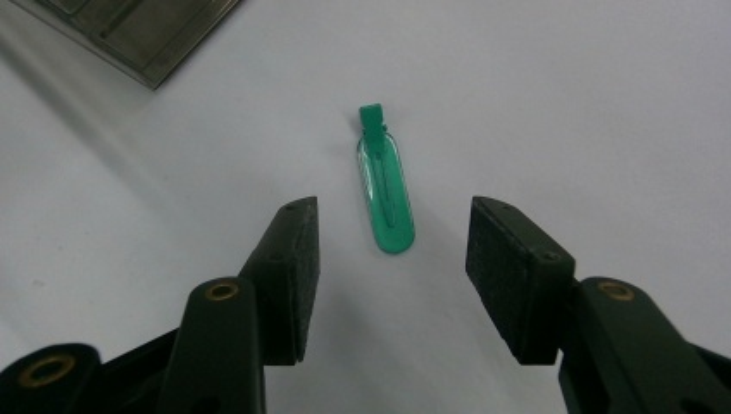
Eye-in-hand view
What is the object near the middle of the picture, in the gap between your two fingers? It looks like a green hair clip.
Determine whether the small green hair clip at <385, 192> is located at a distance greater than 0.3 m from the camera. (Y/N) N
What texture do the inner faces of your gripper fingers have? Rough and grainy
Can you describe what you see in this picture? A small green hair clip lies on a plain white surface between two black gripper fingers, with the corner of a dark greyish-brown object at the top left.
